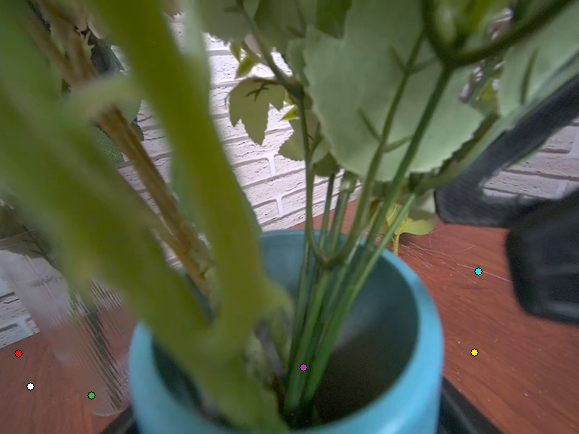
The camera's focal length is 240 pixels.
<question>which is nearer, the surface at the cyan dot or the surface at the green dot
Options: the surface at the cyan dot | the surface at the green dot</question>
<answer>the surface at the green dot</answer>
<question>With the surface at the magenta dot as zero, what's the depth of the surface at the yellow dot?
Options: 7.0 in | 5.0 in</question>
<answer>7.0 in</answer>
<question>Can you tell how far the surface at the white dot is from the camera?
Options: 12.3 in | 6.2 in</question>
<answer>12.3 in</answer>
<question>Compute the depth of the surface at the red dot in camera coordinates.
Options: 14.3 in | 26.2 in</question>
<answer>14.3 in</answer>
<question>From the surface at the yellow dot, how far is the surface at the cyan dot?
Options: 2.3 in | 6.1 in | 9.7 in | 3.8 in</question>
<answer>6.1 in</answer>
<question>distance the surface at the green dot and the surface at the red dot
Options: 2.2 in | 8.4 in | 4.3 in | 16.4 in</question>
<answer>8.4 in</answer>
